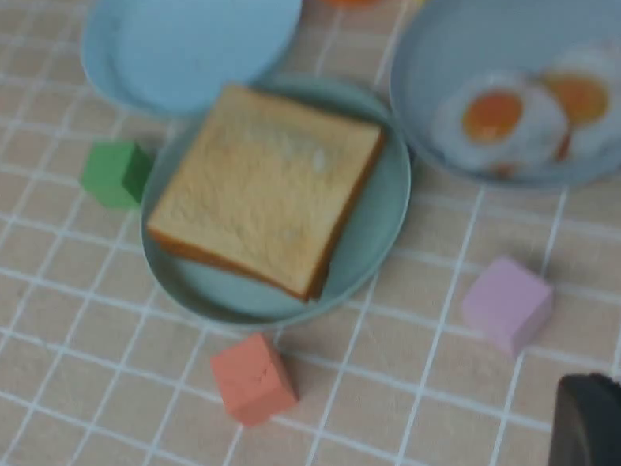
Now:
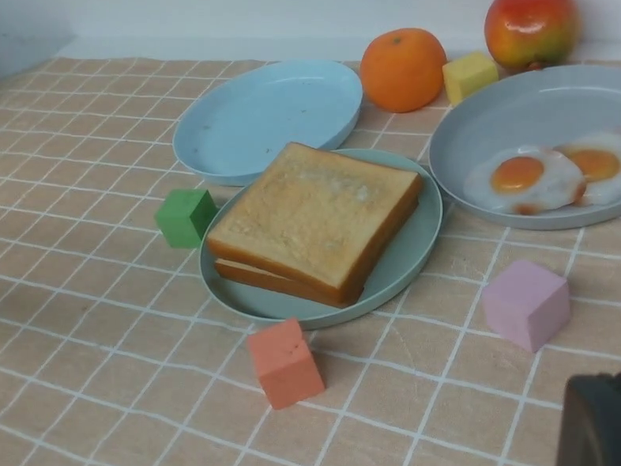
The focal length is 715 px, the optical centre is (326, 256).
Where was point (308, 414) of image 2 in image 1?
[283, 434]
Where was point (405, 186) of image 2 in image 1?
[368, 148]
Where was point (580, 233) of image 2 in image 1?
[562, 197]
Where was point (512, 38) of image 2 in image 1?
out of view
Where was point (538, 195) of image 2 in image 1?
[517, 149]
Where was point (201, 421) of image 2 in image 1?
[170, 441]
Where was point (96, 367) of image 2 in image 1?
[47, 370]
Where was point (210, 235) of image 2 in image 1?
[149, 222]
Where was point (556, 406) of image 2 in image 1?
[541, 425]
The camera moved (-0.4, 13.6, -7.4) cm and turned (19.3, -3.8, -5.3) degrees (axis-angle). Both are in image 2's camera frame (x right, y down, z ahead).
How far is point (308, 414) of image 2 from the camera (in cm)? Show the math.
Match in image 1: (283, 434)
Lens distortion: small
With the camera's turn undone = (283, 434) rotated by (-19.3, 3.8, 5.3) degrees = (297, 720)
Shift in y = 720 - 414 = 306 px
Pixels from centre = 720 - 256 = 464 px
Depth = (focal length × move down - pixels from centre × move ahead) / shift = (715 × 13.6 - 464 × (-7.4)) / 306 = (9724 - (-3433.6)) / 306 = 13157.6 / 306 = 43.0 cm
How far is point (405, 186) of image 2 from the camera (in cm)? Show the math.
Match in image 1: (368, 148)
Lens distortion: small
With the camera's turn undone = (368, 148) rotated by (-19.3, 3.8, 5.3) degrees = (415, 398)
Shift in y = 398 - 186 = 212 px
Pixels from centre = 398 - 256 = 142 px
Depth = (focal length × move down - pixels from centre × move ahead) / shift = (715 × 13.6 - 142 × (-7.4)) / 212 = (9724 - (-1050.8)) / 212 = 10774.8 / 212 = 50.8 cm
